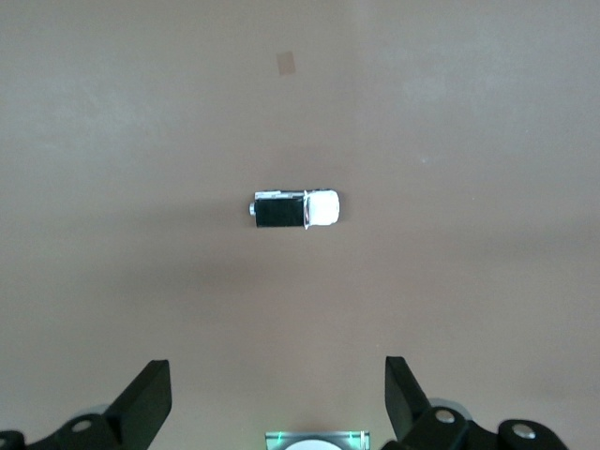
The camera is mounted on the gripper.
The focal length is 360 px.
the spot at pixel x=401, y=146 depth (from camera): 54.0 centimeters
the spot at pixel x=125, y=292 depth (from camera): 62.6 centimeters
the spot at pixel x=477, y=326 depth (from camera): 60.7 centimeters
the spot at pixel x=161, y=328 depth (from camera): 64.1 centimeters
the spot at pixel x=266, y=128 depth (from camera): 54.4 centimeters
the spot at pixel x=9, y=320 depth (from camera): 65.3 centimeters
